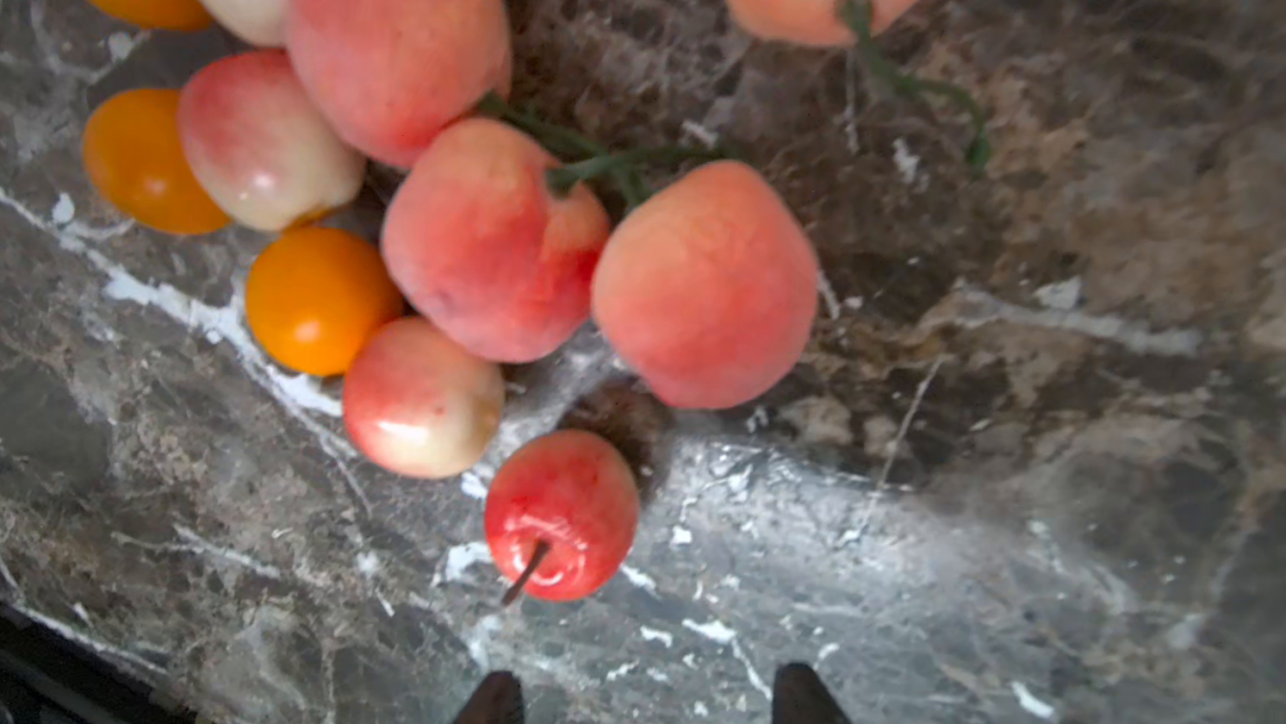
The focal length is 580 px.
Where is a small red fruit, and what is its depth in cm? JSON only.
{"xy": [562, 514], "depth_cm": 12.0}
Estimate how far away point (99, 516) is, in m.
0.22
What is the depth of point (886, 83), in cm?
10.9
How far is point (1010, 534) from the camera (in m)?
0.12
